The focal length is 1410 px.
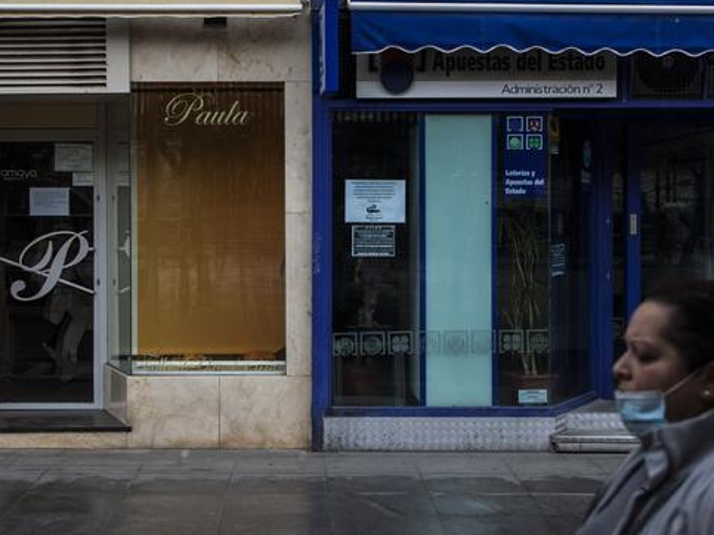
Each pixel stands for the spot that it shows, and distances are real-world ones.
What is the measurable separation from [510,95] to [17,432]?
4.77m

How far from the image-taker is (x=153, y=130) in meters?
11.7

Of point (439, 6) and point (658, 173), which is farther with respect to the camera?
point (658, 173)

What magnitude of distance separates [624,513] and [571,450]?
8910 millimetres

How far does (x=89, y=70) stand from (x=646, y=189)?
498 cm

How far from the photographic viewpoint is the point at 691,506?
2461 mm

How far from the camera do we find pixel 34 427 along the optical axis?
11.3m

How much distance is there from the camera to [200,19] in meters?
11.2

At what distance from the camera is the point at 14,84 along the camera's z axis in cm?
1104

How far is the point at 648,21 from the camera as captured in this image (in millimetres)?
10964

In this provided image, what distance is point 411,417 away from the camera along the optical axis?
11352 millimetres

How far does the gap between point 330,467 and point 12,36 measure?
4209mm

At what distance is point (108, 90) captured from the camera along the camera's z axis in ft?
36.5

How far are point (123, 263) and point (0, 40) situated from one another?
2156mm

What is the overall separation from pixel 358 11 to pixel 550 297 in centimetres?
292

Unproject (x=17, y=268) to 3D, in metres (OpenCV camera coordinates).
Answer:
(-2.96, 0.00, 12.08)

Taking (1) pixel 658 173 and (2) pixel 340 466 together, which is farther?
(1) pixel 658 173

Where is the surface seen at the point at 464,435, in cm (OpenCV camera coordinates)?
(85, 134, 1140)

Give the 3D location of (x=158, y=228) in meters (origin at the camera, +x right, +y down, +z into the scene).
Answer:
(-1.65, -0.33, 11.69)

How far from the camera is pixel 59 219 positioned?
39.6 ft
